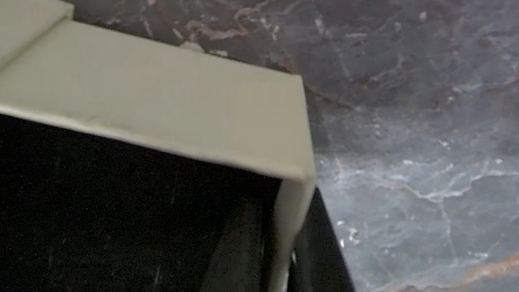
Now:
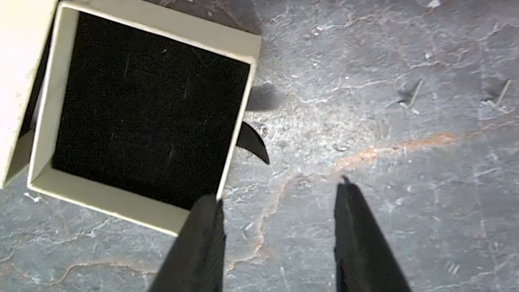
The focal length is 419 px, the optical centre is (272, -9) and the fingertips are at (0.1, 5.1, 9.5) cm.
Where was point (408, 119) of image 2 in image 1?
out of view
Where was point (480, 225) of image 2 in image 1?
out of view
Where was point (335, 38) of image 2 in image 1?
[484, 104]
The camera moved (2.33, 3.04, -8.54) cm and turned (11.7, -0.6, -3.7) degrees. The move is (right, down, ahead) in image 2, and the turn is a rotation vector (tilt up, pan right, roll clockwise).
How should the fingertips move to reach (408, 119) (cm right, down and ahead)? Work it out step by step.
Match in image 1: out of view, so can't triangulate
Depth by eye ≈ 18.2 cm
Right of the camera ≈ 5.9 cm
Down from the camera ≈ 5.2 cm
From the fingertips = (right, down, depth) − fingertips = (5.9, 5.2, 18.2) − (0.1, 5.1, 9.5) = (5.8, 0.1, 8.7) cm
Between the fingers? no
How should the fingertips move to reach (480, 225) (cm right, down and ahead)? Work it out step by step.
Match in image 1: out of view, so can't triangulate
Depth by eye ≈ 18.6 cm
Right of the camera ≈ 9.3 cm
Down from the camera ≈ 9.7 cm
From the fingertips = (right, down, depth) − fingertips = (9.3, 9.7, 18.6) − (0.1, 5.1, 9.5) = (9.2, 4.6, 9.1) cm
Between the fingers? no
